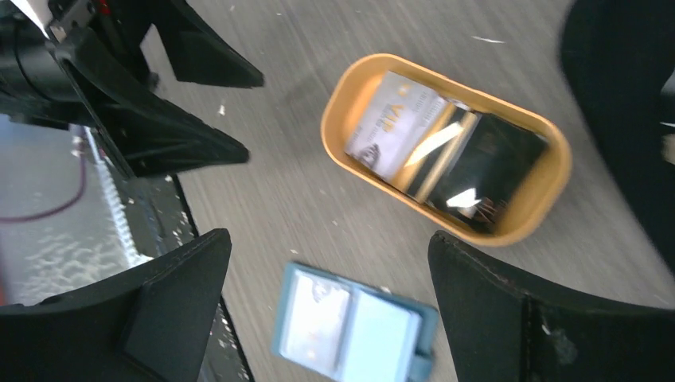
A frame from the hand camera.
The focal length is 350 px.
Prompt: How far do I need to slide sideways to line up with the orange tray at pixel 542,186, in centimetres?
Response: right: 15.4 centimeters

Prompt: How much reach is still needed along the approach axis to get level with the orange tray at pixel 542,186, in centimetres?
Response: 8.1 centimeters

